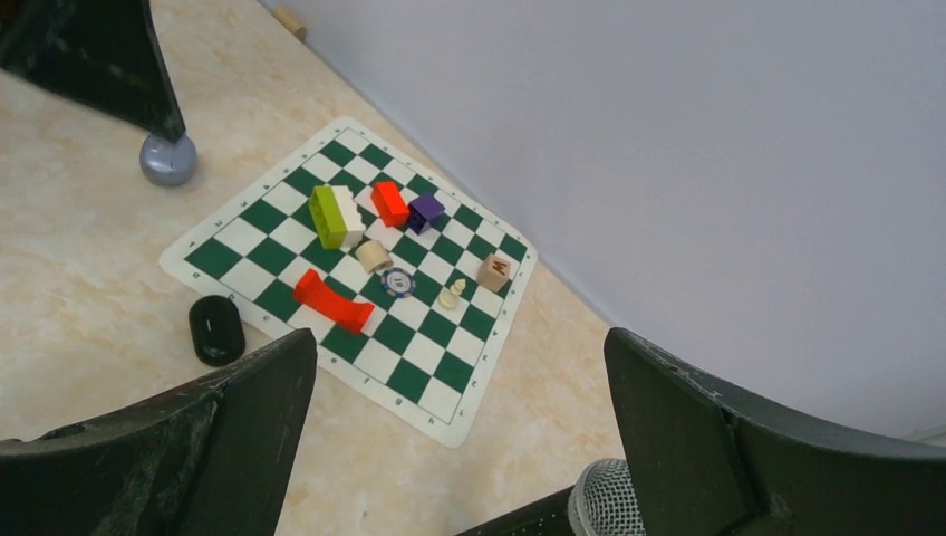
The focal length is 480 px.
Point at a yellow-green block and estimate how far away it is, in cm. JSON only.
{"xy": [324, 206], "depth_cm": 51.9}
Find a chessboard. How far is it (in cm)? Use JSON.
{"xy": [418, 360], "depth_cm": 50.2}
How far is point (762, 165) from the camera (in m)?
0.503
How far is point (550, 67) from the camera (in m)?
0.572
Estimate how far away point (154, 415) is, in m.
0.080
